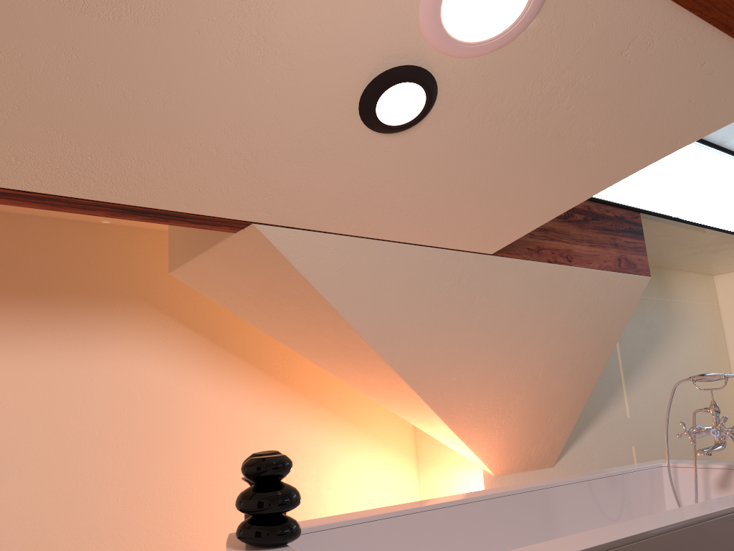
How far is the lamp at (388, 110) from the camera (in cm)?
182.7
